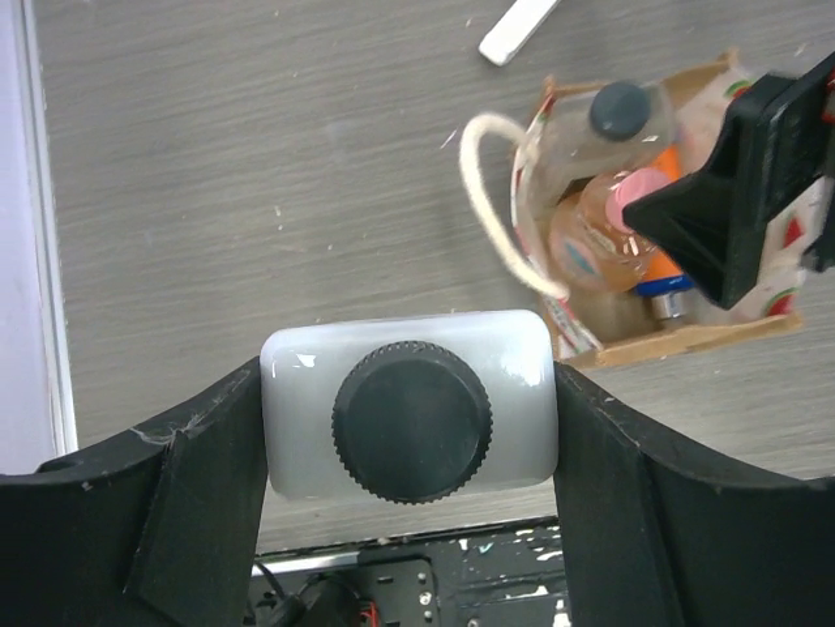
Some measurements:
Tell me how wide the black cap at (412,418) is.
3.6cm.
